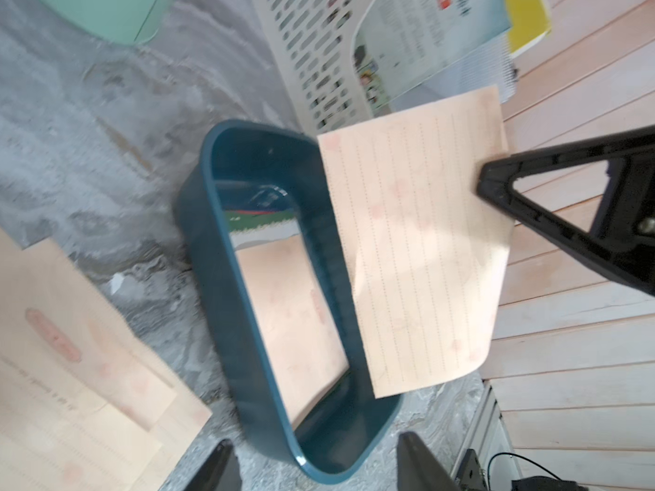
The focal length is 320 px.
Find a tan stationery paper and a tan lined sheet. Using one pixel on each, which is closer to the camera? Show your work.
Tan stationery paper: pixel (425, 239), depth ~ 16.4 cm
Tan lined sheet: pixel (12, 457), depth ~ 14.4 cm
Comparison: 14.4 < 16.4
Closer: tan lined sheet
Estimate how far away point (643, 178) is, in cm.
12.9
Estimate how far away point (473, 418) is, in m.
0.555
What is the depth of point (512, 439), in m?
0.668
